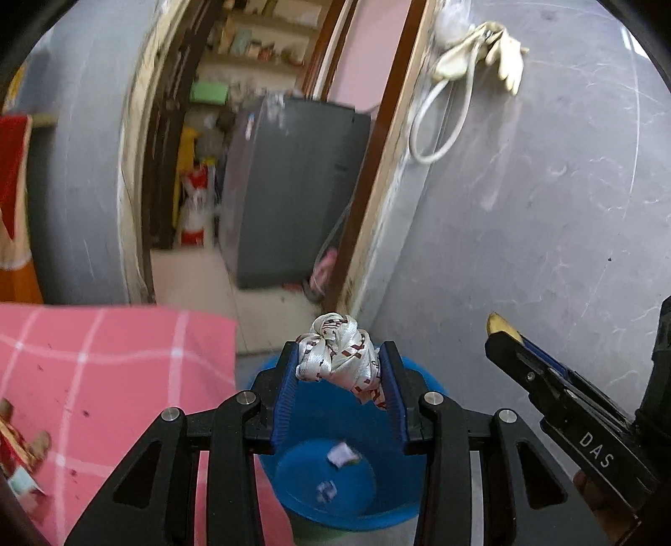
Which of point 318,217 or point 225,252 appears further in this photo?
point 225,252

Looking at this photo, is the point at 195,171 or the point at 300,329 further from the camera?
the point at 195,171

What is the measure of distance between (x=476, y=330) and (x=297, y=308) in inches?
29.79

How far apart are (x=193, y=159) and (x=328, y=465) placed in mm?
1544

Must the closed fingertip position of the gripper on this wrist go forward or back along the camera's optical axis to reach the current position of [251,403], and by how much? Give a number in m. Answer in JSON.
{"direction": "back", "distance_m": 0.058}

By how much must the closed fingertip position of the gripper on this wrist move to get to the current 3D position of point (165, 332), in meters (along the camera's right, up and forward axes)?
(-0.157, -0.011, 0.065)

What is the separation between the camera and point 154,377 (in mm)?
153

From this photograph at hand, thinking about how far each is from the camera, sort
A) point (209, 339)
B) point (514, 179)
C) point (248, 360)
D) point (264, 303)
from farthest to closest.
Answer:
1. point (264, 303)
2. point (248, 360)
3. point (514, 179)
4. point (209, 339)

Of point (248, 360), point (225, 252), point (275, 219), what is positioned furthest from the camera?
point (225, 252)

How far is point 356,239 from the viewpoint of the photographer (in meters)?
0.856

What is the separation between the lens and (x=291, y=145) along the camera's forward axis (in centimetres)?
88.0

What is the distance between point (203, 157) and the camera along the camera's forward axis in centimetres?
124.6

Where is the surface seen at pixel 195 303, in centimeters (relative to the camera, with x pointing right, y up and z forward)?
(-59.8, -8.7, 97.1)

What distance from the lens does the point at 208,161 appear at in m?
1.275

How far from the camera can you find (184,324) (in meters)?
0.211

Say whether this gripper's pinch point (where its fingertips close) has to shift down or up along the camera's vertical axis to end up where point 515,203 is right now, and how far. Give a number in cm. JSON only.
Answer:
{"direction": "up", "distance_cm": 23.1}

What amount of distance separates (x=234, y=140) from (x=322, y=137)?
1.574ft

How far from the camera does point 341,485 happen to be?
383mm

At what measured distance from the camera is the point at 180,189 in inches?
48.04

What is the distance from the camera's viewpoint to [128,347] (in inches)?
6.69

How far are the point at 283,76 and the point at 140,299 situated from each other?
5.813 ft

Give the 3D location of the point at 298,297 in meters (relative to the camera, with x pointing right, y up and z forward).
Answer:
(-0.179, -0.070, 1.211)

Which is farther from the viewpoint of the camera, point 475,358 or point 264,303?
point 264,303

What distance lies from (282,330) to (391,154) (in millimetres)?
747

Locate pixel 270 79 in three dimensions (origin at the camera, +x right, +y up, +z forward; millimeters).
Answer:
(-475, 1458, 1370)

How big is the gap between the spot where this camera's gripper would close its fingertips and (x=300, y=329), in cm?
92.0

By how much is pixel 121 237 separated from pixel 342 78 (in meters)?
1.498
